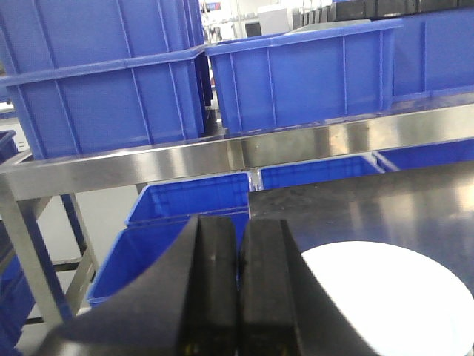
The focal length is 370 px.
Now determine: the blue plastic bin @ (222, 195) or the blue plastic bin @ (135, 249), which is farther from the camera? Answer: I think the blue plastic bin @ (222, 195).
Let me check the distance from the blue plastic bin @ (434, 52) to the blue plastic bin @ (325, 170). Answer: I get 631mm.
